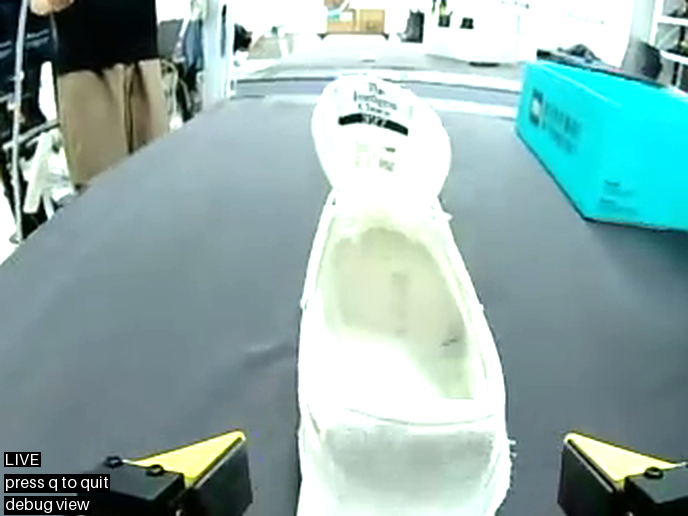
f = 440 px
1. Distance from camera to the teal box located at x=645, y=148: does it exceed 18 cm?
Yes
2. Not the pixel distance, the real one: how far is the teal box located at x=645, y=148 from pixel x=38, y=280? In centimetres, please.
Looks like 64.2 cm.
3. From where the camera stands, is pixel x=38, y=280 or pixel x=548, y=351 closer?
Pixel x=548, y=351 sits closer.
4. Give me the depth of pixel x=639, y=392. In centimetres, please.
Maybe 22.9 cm.
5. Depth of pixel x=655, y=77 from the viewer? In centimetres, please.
The camera is 336.6 cm from pixel x=655, y=77.
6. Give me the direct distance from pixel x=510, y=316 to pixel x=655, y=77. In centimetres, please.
472.1 cm
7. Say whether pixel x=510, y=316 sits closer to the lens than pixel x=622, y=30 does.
Yes
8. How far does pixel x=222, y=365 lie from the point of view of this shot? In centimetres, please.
Estimated at 26.9 cm.
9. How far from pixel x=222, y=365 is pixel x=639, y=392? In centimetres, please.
Around 27.6 cm.
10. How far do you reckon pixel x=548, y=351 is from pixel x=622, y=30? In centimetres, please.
About 495.7 cm, straight-line.
